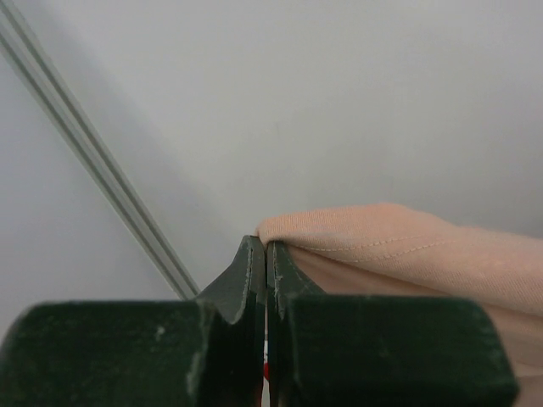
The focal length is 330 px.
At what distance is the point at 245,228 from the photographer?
519 millimetres

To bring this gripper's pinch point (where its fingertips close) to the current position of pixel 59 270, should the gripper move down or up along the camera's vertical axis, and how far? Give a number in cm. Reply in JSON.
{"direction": "down", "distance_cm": 6.5}

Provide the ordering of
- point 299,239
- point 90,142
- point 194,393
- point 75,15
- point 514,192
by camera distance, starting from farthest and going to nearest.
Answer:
1. point 90,142
2. point 514,192
3. point 75,15
4. point 299,239
5. point 194,393

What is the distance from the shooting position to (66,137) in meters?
0.432

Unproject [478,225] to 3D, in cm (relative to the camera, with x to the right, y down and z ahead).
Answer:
(26.6, 2.7, 42.6)

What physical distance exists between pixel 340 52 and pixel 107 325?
34.3cm

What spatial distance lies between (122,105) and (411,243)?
392 mm

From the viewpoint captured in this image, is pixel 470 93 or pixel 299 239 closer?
pixel 299 239

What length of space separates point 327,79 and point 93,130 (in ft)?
1.040

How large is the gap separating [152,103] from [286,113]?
0.543 ft

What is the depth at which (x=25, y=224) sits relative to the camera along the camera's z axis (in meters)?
0.383

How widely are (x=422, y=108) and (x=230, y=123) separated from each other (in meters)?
0.214

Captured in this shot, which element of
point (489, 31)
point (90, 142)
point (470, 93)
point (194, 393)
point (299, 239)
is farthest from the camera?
point (90, 142)

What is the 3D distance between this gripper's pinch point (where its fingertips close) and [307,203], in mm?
315

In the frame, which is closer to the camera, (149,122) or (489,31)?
(489,31)

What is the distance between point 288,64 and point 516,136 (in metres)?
0.248

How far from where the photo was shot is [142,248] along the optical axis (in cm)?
55.6

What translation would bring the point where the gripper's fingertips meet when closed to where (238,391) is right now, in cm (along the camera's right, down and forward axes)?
(-0.3, 1.6, -8.9)

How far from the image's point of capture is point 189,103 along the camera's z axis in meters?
0.395

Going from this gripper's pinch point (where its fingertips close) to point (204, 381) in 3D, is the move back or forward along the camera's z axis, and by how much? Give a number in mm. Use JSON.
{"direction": "back", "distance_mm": 116}

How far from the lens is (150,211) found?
53.6 centimetres

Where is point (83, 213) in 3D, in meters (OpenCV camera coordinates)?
(-0.260, 0.011, 0.456)

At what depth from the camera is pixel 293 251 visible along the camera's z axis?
0.484 feet

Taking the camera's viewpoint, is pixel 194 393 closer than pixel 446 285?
Yes

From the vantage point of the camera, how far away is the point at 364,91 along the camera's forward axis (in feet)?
1.131

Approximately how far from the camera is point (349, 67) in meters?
0.331

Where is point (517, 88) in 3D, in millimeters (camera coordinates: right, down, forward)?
(233, -111, 313)
